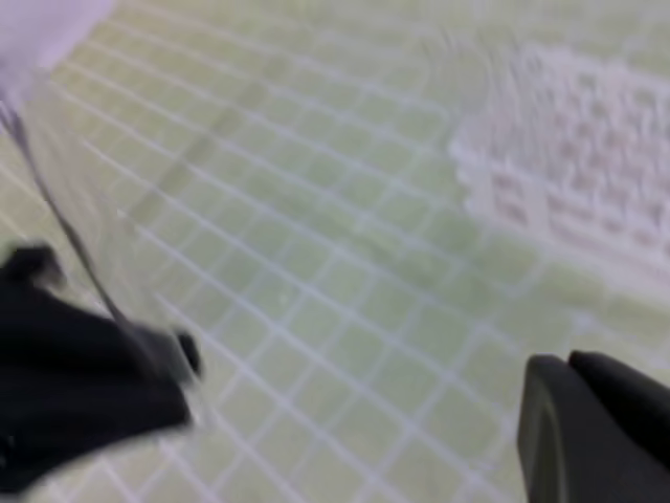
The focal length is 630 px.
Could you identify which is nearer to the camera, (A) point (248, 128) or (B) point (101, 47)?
(A) point (248, 128)

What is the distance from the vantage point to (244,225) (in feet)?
1.827

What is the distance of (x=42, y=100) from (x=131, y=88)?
136 mm

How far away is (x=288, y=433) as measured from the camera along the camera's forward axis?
0.436 metres

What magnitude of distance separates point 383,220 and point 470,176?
8.3 cm

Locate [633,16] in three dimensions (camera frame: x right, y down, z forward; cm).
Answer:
(26.1, -21.3, 53.8)

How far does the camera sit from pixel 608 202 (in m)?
0.382

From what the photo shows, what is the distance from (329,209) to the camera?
1.757ft

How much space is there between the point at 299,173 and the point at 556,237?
23.5cm

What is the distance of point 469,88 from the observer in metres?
0.556

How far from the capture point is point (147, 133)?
677mm

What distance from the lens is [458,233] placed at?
1.572ft

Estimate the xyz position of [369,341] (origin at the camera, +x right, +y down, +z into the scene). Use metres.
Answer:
(0.033, 0.051, 0.454)

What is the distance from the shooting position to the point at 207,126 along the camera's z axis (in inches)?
25.60

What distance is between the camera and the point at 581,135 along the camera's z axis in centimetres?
41.8

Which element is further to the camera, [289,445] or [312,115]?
[312,115]

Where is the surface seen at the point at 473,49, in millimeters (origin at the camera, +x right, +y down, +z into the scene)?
(136, -200, 580)

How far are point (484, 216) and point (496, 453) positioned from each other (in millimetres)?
175

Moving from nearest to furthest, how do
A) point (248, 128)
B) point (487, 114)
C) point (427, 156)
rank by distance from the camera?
point (487, 114)
point (427, 156)
point (248, 128)

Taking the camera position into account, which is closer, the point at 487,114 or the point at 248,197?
the point at 487,114

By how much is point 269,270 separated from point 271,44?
0.299 meters

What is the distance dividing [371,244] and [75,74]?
19.74 inches

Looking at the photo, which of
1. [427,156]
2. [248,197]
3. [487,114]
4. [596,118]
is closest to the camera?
[596,118]
